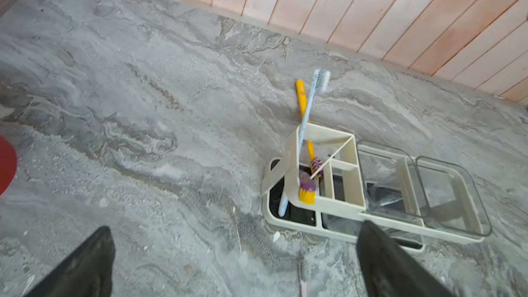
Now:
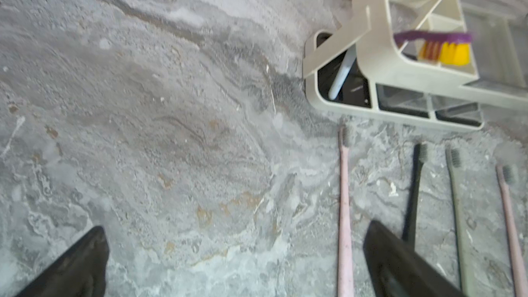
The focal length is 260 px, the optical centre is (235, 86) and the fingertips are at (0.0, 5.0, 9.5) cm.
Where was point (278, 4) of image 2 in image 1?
[242, 151]
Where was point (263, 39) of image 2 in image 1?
[230, 184]
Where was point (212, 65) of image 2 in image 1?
[188, 211]
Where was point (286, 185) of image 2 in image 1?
out of view
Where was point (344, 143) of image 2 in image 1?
[302, 277]
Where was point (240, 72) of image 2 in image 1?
[211, 216]
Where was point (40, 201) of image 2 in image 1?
out of view
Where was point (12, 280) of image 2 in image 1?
out of view
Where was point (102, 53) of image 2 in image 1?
[101, 211]
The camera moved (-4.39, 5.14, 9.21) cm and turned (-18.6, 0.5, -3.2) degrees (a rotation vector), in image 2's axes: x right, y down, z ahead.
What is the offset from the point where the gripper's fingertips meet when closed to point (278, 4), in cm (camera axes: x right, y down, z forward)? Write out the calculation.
Same point in image 1: (242, 151)
Lens distortion: small, but non-square pixels can throw off triangulation
Depth ≈ 29.8 cm
Right of the camera ≈ 4.9 cm
Down from the camera ≈ -8.8 cm
From the fingertips = (right, down, depth) - fingertips = (4.9, -8.8, 29.8) - (0.0, 5.0, 9.5) = (4.9, -13.8, 20.3) cm
Between the fingers? no
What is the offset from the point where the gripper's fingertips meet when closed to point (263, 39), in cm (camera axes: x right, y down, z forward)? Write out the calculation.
Same point in image 1: (230, 184)
Lens distortion: small, but non-square pixels can throw off triangulation
Depth ≈ 28.0 cm
Right of the camera ≈ 3.0 cm
Down from the camera ≈ -4.7 cm
From the fingertips = (right, down, depth) - fingertips = (3.0, -4.7, 28.0) - (0.0, 5.0, 9.5) = (3.0, -9.7, 18.5) cm
Between the fingers? no
